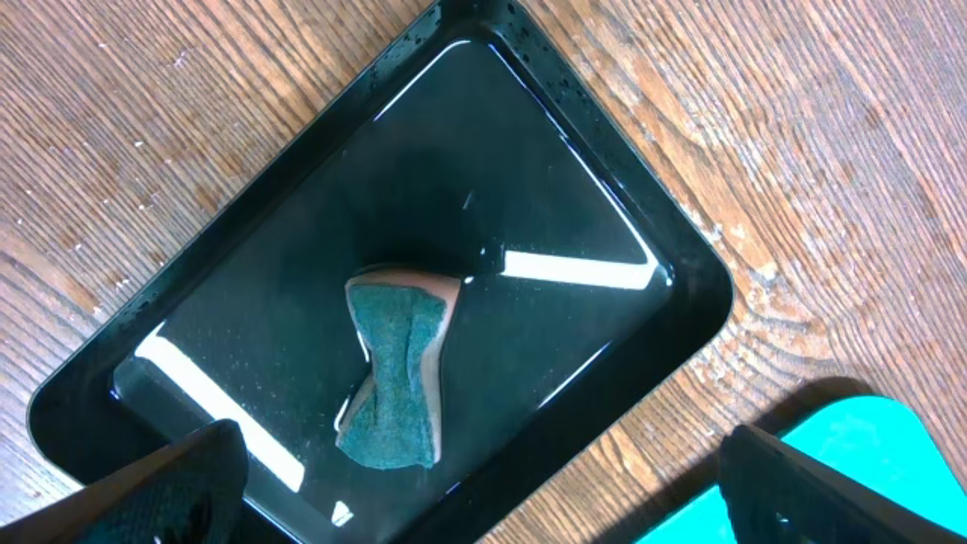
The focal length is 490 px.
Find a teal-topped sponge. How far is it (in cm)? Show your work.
Pixel: (398, 370)
Opposite edges: (390, 468), (403, 269)
Span in the image = sqrt((403 - 390)^2 + (468 - 269)^2) = 199 px
True span: about 9.5 cm
Depth = focal length * true span / span in the image = 490 * 9.5 / 199 = 23.4 cm
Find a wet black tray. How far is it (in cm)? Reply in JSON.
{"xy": [605, 197], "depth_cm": 24.4}
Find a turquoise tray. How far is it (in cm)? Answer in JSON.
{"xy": [890, 448], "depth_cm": 29.2}
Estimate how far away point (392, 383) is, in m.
0.222
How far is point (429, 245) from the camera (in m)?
0.241
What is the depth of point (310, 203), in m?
0.230
